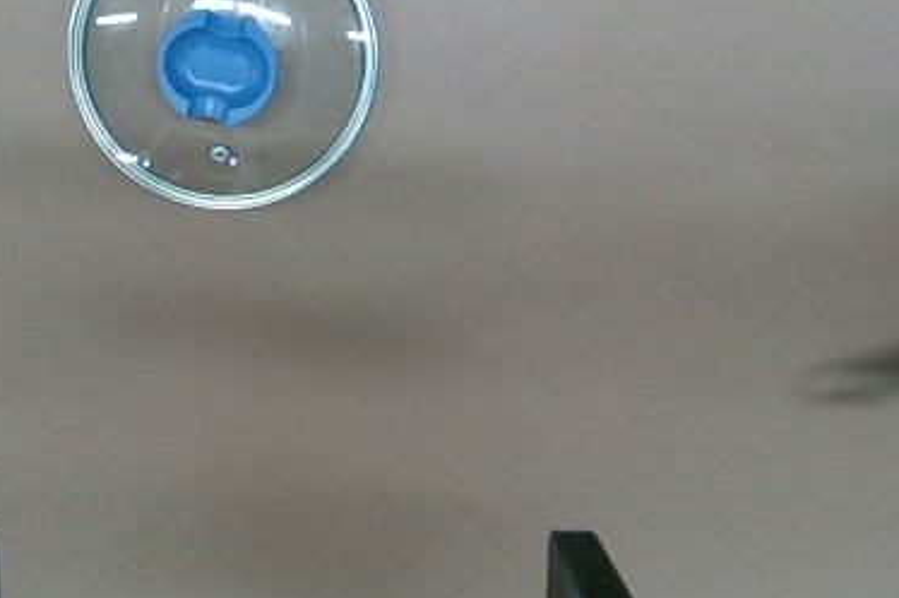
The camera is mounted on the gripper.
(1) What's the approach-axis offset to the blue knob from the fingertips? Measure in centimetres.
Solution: 32 cm.
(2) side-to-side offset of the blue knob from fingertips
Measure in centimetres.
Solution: Left: 5 cm.
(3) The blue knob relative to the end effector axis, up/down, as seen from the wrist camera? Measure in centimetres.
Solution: Up: 11 cm.
